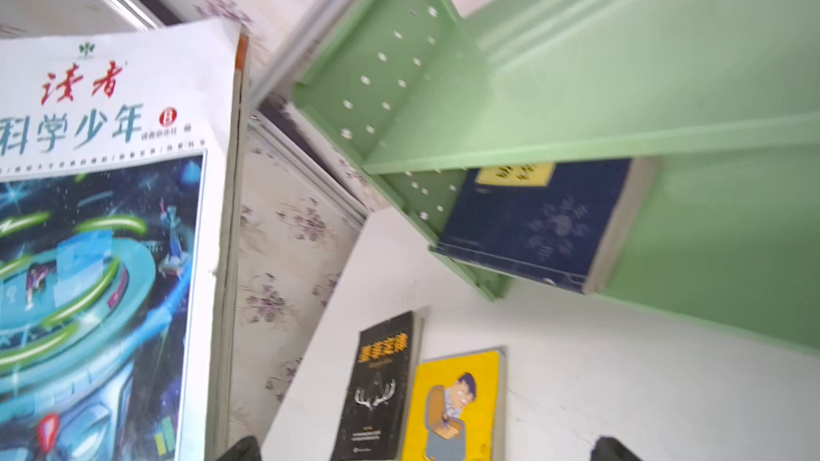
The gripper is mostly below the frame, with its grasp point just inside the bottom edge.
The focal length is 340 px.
**Question:** To grab the yellow cartoon-man book at column 451, row 458, do I steer left or right?
**Answer:** right

**Question:** What is the projected distance from the fingertips to the yellow cartoon-man book at column 451, row 458 along the approach direction, in inches? Don't use digits.
**Answer:** eight inches

**Question:** Per the end effector's camera, does it need to go up or down to point at the yellow cartoon-man book at column 451, row 458?
**Answer:** down

